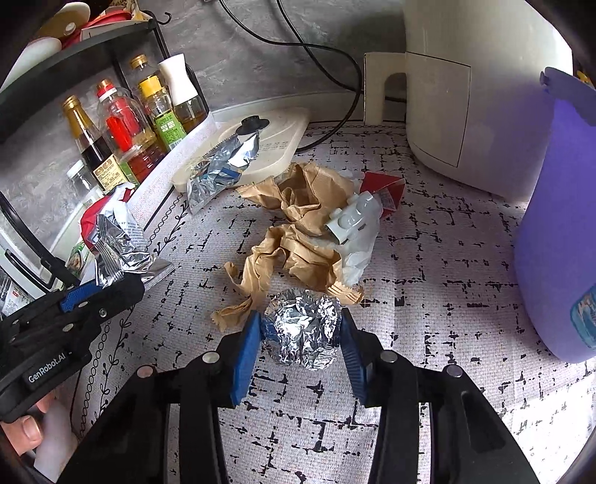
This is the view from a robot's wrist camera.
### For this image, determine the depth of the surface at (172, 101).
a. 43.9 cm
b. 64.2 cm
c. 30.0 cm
c

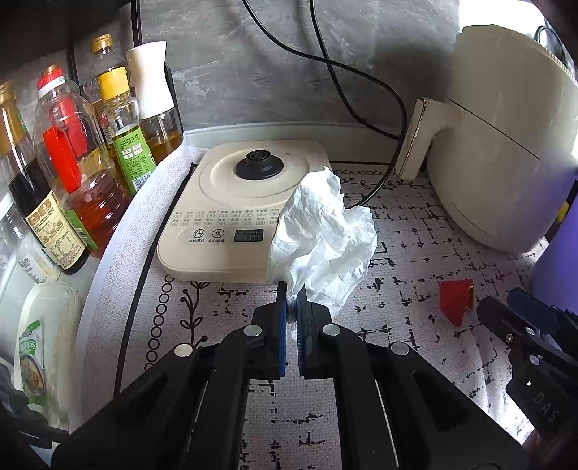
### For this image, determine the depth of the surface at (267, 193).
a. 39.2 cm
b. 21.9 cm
b

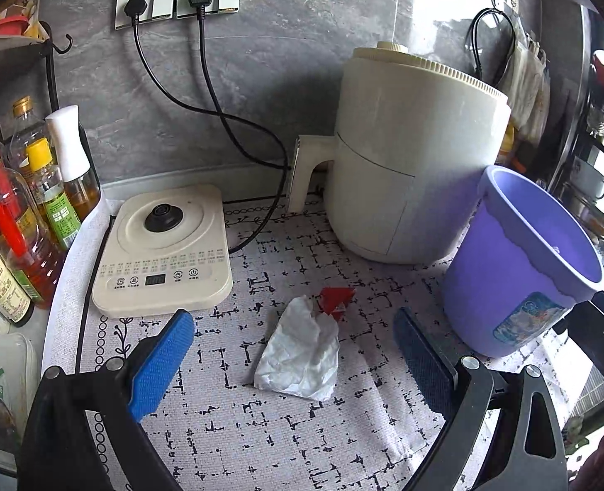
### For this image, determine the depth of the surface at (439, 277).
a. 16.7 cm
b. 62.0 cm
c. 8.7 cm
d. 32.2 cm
d

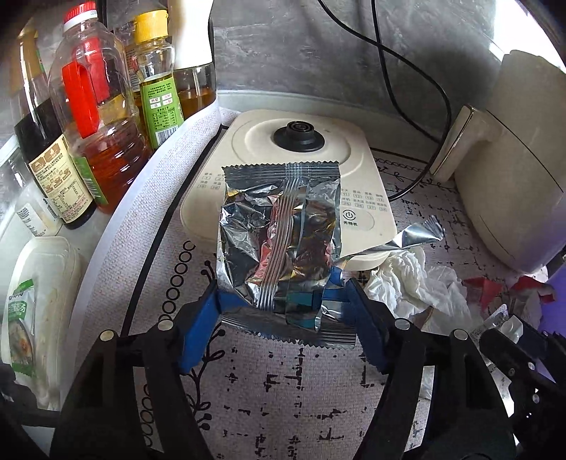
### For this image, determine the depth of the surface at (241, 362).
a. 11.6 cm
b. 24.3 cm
a

